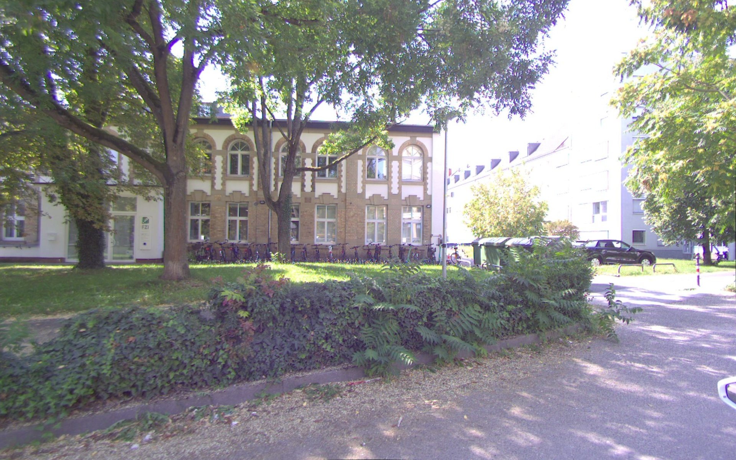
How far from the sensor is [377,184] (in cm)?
2192

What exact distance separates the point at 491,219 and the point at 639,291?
24370 millimetres

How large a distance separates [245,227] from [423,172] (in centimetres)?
1070

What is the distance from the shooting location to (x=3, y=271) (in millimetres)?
11824

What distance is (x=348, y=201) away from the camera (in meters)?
21.6

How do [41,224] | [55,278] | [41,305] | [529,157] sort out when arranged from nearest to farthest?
[41,305], [55,278], [41,224], [529,157]

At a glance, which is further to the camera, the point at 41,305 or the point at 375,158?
the point at 375,158

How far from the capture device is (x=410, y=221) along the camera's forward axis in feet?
73.4

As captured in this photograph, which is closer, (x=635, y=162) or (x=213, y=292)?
(x=213, y=292)

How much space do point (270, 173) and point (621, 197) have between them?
35.7 m

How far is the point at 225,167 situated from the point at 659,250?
4201cm

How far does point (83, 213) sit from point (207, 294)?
7.60m

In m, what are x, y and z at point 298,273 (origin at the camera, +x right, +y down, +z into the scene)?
(-2.22, 1.20, 11.49)

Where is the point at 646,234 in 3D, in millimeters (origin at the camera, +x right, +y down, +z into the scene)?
(28309, 171, 38724)

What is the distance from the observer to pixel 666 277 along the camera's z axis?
13.5 m

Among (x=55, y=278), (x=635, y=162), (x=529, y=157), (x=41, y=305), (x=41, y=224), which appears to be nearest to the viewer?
(x=41, y=305)

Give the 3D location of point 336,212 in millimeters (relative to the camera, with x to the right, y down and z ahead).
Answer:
(-1982, -1104, 21678)

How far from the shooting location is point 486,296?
5.26m

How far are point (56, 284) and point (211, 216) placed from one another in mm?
13445

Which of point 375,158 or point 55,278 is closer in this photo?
point 55,278

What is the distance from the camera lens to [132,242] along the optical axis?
1890 centimetres

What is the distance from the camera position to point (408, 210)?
22.7 m

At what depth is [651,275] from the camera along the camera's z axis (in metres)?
14.2
